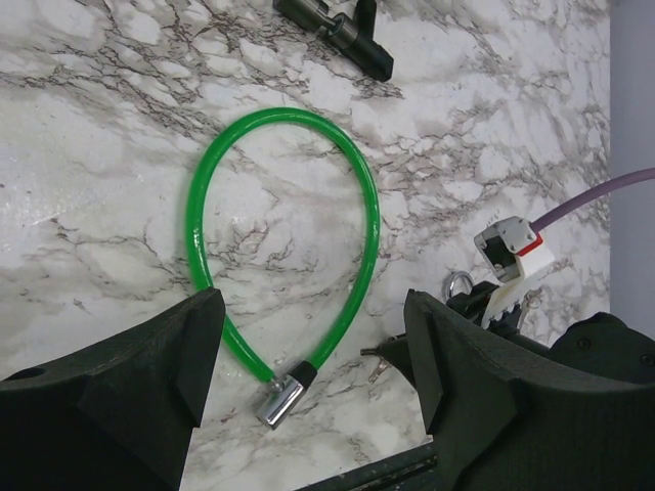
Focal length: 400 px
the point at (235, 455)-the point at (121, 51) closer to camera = The point at (121, 51)
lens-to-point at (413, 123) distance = 44 centimetres
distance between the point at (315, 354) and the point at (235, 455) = 10 centimetres
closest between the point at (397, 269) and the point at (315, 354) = The point at (315, 354)
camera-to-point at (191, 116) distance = 30 centimetres
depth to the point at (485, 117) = 51 centimetres
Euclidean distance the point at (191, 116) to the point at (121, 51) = 6 centimetres
